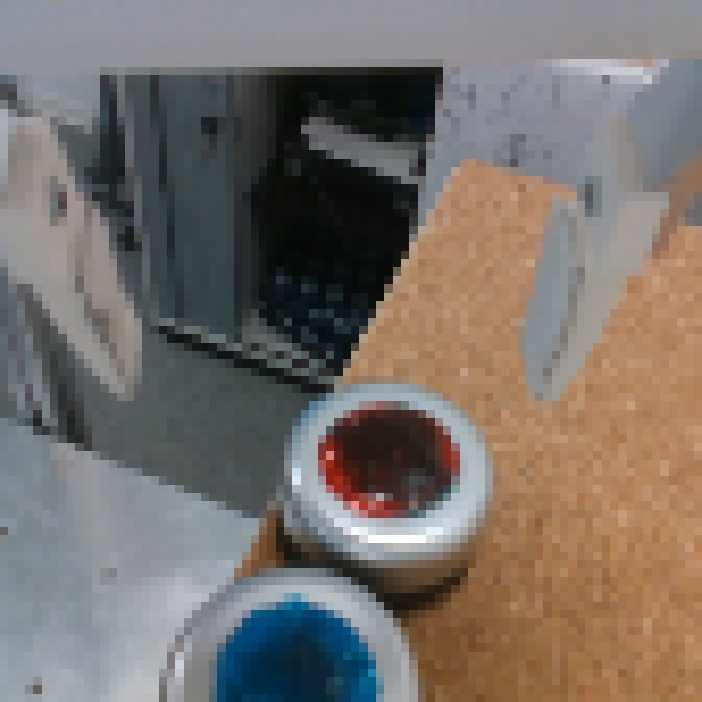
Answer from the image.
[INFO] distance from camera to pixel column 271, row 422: 200.7cm.
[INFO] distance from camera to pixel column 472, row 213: 41.1cm.
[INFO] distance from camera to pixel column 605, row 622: 28.5cm.
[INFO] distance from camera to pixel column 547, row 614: 28.5cm.
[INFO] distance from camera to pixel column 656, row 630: 28.5cm.
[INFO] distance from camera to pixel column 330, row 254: 219.4cm.
